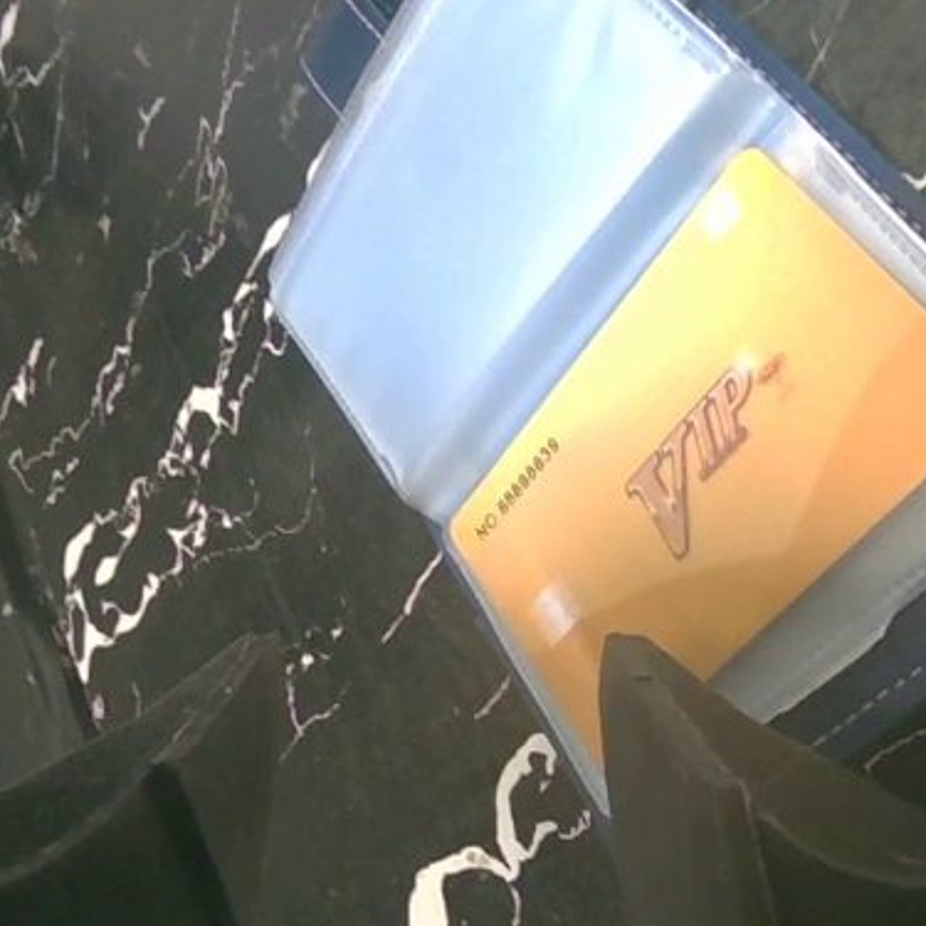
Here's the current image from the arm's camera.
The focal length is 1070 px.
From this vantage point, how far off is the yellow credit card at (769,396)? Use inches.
6.0
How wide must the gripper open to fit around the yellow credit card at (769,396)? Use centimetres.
5.2
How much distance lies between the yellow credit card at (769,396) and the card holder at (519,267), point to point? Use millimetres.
51
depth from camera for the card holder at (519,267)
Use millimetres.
181
